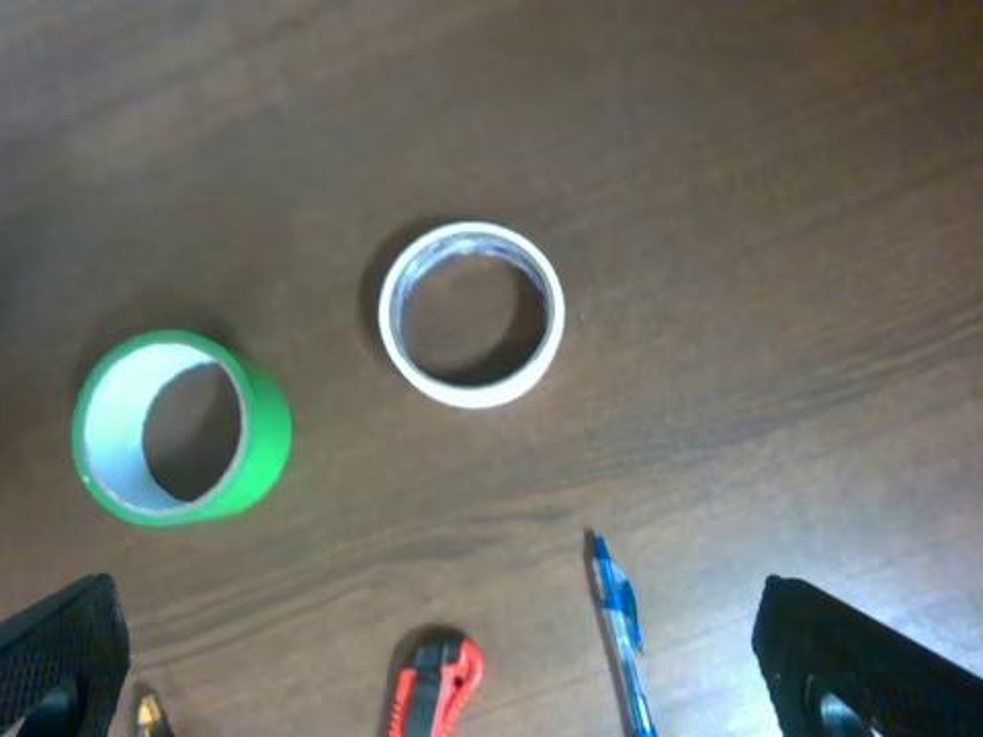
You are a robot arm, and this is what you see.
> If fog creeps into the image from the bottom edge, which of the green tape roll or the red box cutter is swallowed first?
the red box cutter
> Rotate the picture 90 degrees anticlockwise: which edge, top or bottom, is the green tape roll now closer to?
bottom
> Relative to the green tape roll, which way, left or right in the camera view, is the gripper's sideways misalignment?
right
